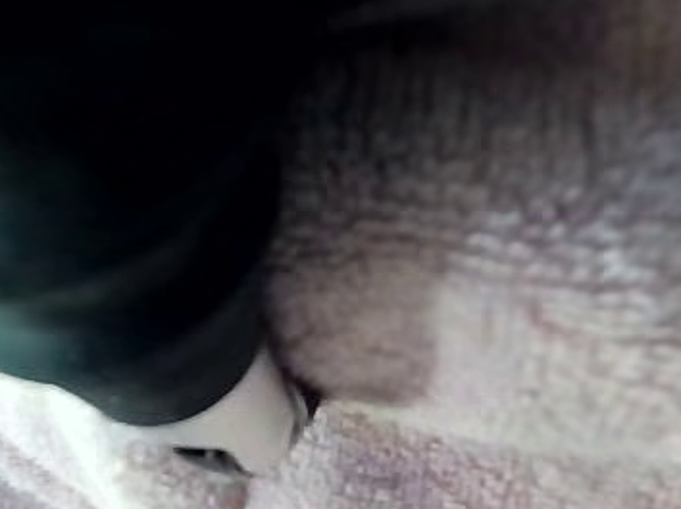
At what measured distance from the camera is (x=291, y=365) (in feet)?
0.343

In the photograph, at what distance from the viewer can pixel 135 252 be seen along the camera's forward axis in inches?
2.90

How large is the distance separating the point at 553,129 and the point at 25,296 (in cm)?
7.6

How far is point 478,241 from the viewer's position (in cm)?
9.3

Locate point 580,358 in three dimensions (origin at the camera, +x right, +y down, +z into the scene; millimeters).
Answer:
(38, 16, 91)

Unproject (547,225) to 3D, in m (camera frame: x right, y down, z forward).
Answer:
(0.032, -0.004, 0.090)

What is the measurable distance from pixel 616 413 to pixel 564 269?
0.026 meters

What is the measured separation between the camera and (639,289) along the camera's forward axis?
8.6cm

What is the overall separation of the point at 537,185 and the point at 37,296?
2.81 inches

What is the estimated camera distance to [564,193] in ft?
0.291

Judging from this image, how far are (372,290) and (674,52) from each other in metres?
0.056

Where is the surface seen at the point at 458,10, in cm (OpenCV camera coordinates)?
(1.9, -3.9, 9.8)

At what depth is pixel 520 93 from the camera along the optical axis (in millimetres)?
91

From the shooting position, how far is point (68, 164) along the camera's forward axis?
0.062 meters

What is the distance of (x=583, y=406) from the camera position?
9.3 centimetres

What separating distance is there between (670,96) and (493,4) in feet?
0.098

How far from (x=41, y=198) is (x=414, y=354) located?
6.4cm

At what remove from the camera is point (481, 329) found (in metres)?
0.096
